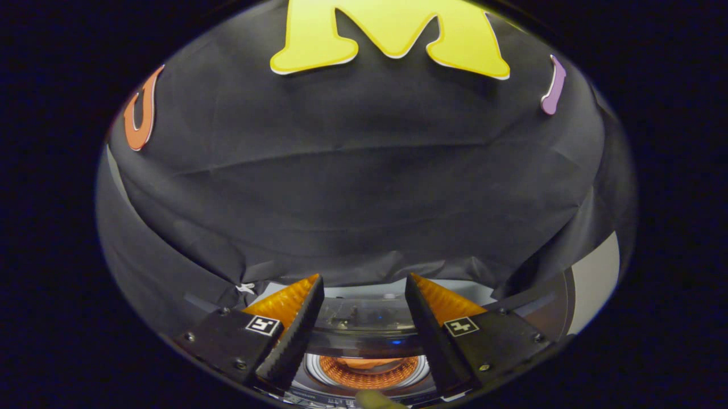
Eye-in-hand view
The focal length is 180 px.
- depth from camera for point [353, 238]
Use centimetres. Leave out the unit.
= 64
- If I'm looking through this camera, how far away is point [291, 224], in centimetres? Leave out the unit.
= 52
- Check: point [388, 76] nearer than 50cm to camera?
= Yep
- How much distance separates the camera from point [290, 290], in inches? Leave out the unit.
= 5
